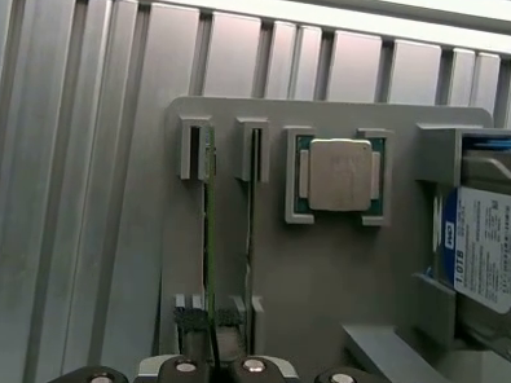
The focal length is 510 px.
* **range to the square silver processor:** 308 mm
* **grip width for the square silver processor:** 40 mm
